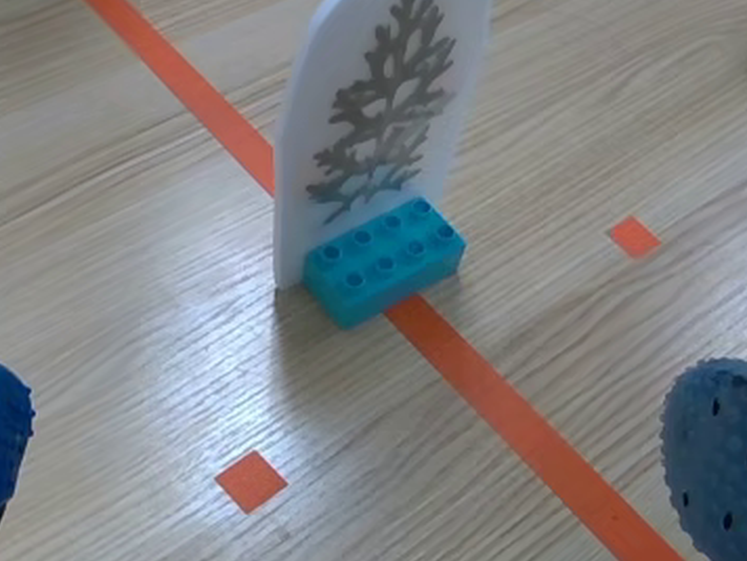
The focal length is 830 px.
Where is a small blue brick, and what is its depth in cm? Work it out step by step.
Location: (397, 253)
Opposite edges: (316, 295), (451, 228)
Size in the image = √((451 - 316)² + (295 - 228)²) = 151 px
Real size ≈ 6.6 cm
Depth = focal length · real size / size in the image = 830 · 6.6 / 151 = 36.3 cm
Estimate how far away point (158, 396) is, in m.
0.334
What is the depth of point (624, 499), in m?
0.314
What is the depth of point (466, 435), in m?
0.327
